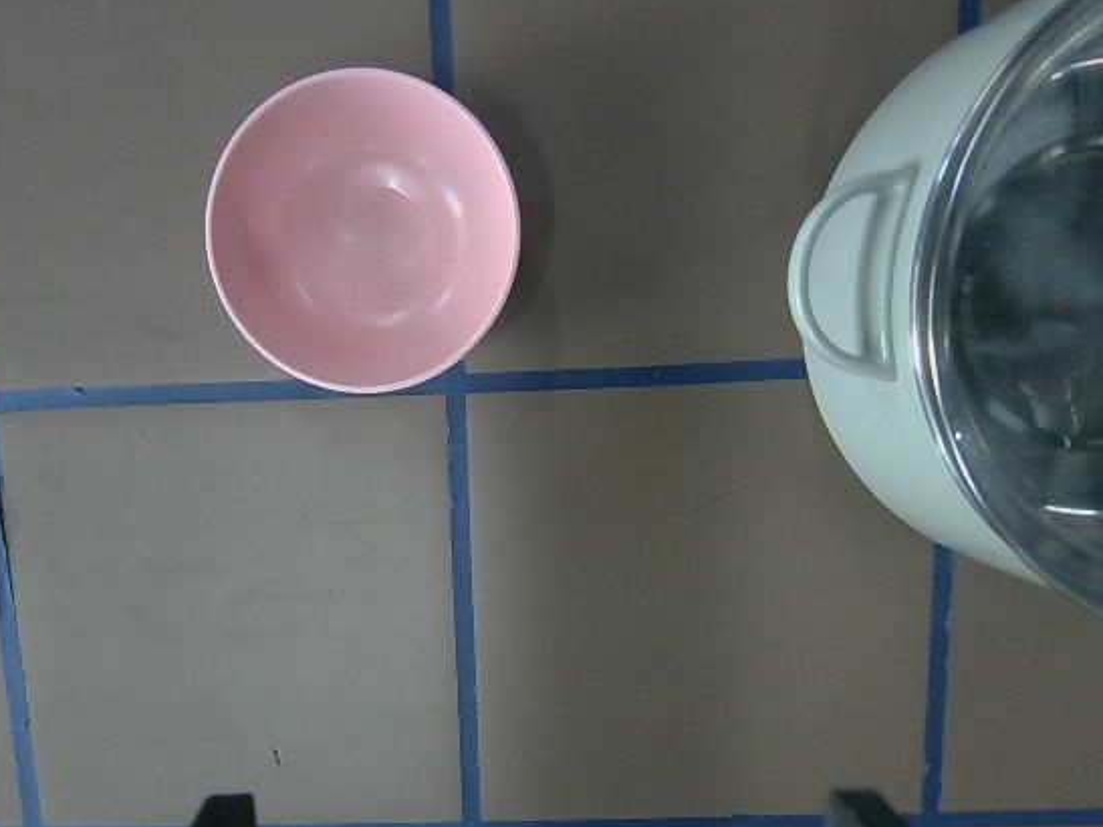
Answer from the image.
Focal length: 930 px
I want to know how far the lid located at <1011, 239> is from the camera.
16.0 inches
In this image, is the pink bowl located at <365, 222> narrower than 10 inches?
Yes
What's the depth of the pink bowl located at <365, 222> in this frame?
17.3 inches
